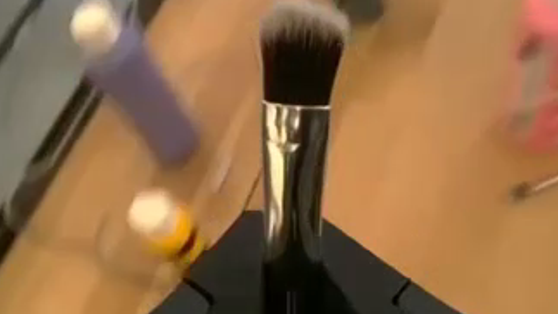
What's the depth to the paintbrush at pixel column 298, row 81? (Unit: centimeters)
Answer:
7.5 centimeters
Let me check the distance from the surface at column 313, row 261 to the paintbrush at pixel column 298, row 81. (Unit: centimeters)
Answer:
2.6 centimeters
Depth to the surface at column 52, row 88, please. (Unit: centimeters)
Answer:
177.5 centimeters
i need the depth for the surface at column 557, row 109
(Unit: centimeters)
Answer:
38.9 centimeters
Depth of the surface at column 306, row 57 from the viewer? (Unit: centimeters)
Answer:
7.5 centimeters
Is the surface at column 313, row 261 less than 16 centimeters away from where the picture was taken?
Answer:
Yes
